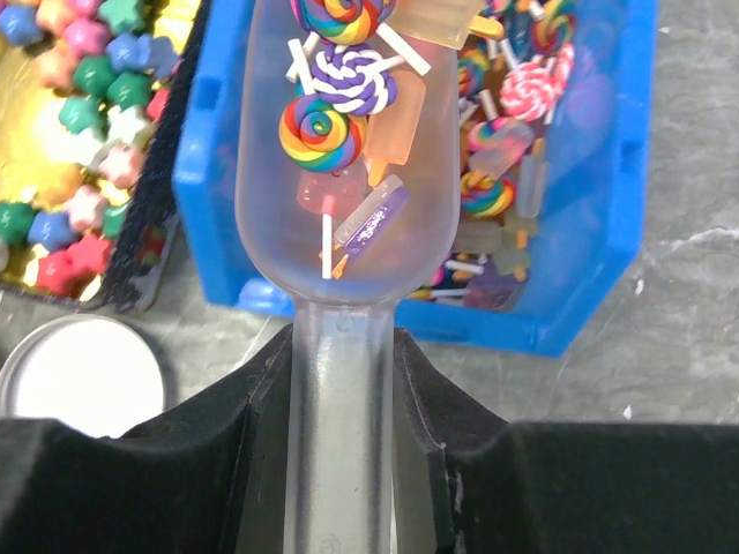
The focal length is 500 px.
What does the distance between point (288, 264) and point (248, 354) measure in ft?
0.496

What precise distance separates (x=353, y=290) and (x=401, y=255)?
0.015 m

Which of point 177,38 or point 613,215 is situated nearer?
point 613,215

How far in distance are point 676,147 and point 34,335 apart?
365 millimetres

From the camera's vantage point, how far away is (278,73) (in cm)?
13.6

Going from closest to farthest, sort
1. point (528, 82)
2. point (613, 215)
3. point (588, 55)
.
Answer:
point (613, 215) < point (588, 55) < point (528, 82)

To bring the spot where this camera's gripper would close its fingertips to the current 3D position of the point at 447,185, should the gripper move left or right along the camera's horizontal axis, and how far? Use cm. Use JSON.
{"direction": "right", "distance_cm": 2.8}

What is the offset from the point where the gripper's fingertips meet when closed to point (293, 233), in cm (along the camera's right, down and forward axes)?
(-1.2, -2.9, -2.2)

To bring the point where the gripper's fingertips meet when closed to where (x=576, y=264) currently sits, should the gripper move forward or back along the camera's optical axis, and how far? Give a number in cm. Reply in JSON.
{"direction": "forward", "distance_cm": 3.0}

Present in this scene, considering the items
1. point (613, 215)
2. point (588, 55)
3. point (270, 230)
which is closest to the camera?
point (270, 230)

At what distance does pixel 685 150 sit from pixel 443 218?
22.6 cm

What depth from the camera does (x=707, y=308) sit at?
10.60 inches

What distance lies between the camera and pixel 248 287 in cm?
20.9

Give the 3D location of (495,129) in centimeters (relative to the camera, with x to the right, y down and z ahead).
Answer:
(5.6, -6.6, 22.4)

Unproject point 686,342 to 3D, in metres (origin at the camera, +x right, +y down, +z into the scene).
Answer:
(0.169, 0.035, 0.267)

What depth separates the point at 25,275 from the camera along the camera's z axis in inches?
10.37

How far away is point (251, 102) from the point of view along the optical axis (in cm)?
13.3

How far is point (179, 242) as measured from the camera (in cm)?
27.1

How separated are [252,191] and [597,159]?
121 millimetres

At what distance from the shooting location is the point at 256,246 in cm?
12.7

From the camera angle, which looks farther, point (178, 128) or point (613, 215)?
point (178, 128)

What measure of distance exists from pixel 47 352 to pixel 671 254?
1.111 ft

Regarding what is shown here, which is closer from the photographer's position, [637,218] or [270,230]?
[270,230]

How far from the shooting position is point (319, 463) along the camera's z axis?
0.119 metres

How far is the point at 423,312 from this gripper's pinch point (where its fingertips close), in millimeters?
70

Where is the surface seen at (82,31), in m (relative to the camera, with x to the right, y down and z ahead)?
(-0.156, -0.134, 0.268)

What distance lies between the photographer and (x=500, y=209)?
0.219 metres
